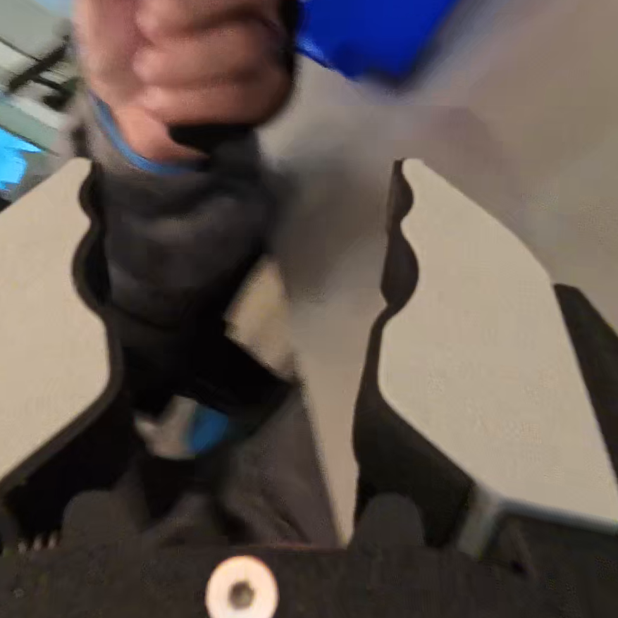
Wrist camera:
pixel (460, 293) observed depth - 3.6 inches.
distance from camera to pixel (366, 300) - 11.5 inches.
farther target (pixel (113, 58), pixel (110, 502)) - Pixel (113, 58).
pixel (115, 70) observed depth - 9.2 inches.
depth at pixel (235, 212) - 14.7 inches.
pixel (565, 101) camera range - 9.2 inches.
